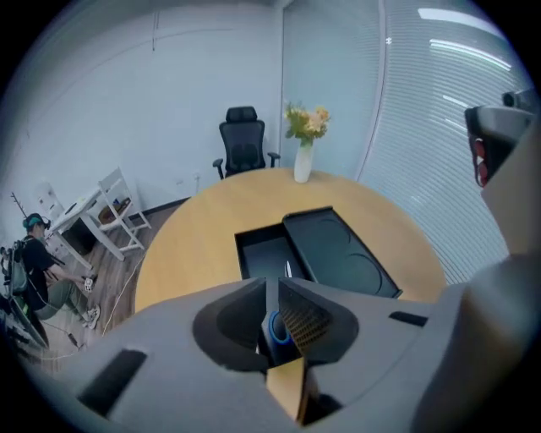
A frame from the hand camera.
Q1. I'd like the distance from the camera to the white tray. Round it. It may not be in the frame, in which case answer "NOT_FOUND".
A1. NOT_FOUND

